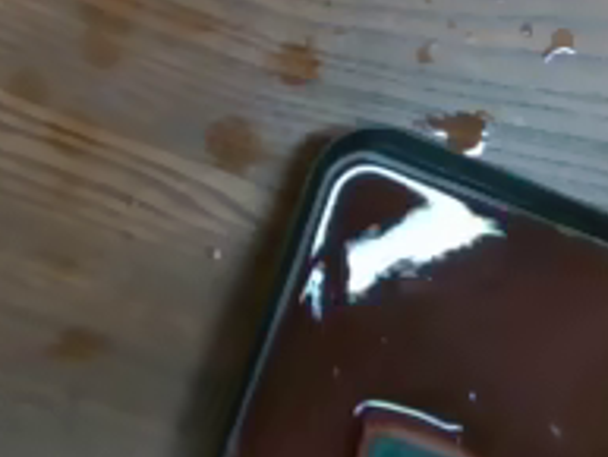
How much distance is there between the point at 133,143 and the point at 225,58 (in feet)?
0.150

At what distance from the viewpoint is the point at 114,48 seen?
0.389 meters

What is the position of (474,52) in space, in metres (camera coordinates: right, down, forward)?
(0.066, -0.067, 0.395)

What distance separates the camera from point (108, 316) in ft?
1.282

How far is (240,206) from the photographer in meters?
0.392

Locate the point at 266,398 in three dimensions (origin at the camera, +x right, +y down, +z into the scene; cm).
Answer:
(-1.4, 6.5, 39.0)

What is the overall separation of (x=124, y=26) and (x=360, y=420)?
0.557 ft

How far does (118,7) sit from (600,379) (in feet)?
0.756

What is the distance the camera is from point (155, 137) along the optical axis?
390 mm

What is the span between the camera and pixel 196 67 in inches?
15.39

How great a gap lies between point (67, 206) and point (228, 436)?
0.340 ft

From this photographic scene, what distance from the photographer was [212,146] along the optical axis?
0.391 m

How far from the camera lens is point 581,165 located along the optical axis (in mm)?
397

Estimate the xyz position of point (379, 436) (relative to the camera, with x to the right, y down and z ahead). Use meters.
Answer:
(0.030, 0.081, 0.393)

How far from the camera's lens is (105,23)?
389 millimetres

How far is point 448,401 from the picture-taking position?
394 millimetres

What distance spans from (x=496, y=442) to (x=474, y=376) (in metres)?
0.028

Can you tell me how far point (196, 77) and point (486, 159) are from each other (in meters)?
0.113
